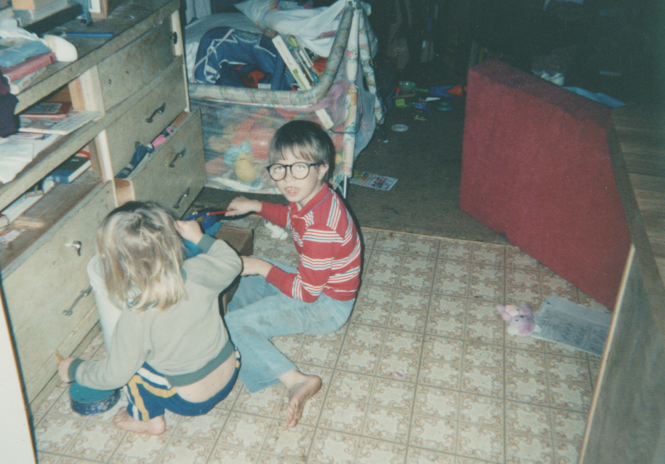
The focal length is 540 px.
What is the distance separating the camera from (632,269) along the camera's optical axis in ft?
4.44

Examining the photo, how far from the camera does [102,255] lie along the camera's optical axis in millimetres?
1337

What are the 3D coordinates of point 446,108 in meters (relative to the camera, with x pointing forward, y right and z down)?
(4.12, 0.86, -0.94)

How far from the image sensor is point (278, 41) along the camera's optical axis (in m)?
2.64

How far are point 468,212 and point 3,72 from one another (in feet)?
7.05

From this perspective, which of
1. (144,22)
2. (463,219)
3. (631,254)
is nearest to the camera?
(631,254)

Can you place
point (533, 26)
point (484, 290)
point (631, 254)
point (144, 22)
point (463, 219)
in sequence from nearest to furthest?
point (631, 254) < point (144, 22) < point (484, 290) < point (463, 219) < point (533, 26)

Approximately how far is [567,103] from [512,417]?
3.96 feet

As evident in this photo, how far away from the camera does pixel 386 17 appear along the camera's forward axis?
488 cm

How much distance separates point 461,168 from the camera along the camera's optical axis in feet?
10.6

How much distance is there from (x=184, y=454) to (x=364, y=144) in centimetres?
188

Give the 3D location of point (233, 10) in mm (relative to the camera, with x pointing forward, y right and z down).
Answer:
(3576, -653, -1456)

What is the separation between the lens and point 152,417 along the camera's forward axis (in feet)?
5.32

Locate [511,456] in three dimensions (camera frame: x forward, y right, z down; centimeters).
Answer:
(160, 53, 66)

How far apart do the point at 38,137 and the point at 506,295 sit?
1.78 meters

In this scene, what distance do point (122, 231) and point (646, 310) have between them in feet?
3.81

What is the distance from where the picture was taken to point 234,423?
1.68 meters

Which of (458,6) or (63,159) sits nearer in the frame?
(63,159)

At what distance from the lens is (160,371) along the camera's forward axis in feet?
4.89

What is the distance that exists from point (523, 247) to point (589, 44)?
3.05 meters

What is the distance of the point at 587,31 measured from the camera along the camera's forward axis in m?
4.71

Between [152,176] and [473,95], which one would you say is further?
[473,95]

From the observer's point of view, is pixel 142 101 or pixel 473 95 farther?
pixel 473 95
